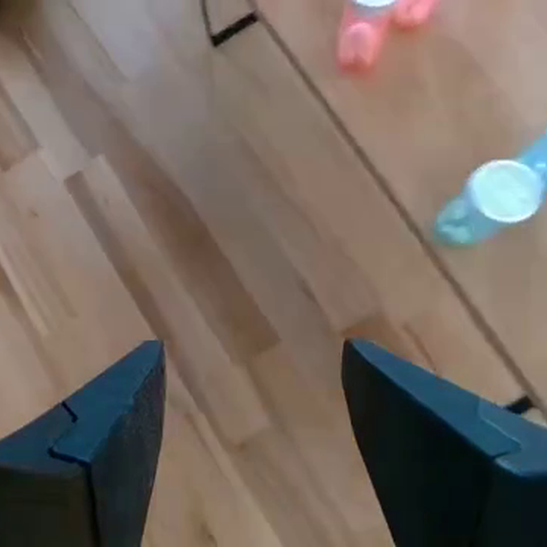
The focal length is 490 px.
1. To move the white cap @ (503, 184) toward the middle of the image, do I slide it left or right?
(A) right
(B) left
(B) left
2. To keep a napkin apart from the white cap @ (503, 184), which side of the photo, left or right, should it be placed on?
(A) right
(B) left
(B) left
